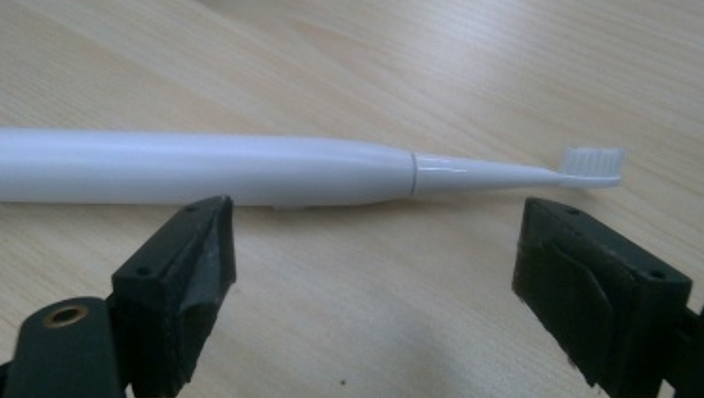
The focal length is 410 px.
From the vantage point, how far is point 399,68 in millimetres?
203

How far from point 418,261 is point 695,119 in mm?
169

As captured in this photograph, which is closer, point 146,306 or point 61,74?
point 146,306

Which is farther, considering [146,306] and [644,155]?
[644,155]

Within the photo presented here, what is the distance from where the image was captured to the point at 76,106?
0.546 ft

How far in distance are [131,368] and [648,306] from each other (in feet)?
0.28

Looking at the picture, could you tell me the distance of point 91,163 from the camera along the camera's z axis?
0.13 meters

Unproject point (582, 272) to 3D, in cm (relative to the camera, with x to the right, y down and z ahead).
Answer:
(4.3, 1.4, 7.7)

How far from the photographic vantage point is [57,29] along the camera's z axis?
0.613ft

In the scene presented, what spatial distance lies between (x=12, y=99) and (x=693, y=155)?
0.30 meters

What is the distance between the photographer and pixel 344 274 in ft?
0.48

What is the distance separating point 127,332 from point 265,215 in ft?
0.30

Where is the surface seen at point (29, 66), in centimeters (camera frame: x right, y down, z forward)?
(-14.3, -5.8, 17.3)

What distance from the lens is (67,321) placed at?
0.200ft

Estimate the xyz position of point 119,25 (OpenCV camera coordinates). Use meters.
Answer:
(-0.113, -0.085, 0.193)

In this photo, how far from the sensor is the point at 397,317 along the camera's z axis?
14.2 centimetres

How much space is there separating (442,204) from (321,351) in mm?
74

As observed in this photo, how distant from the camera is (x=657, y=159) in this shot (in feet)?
0.63

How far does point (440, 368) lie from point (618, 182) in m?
0.11

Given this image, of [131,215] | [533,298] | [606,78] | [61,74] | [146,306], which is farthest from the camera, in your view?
[606,78]

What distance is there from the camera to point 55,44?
0.596ft

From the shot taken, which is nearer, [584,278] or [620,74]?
[584,278]

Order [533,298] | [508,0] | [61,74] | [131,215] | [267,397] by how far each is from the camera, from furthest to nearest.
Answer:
[508,0] > [61,74] > [131,215] > [267,397] > [533,298]
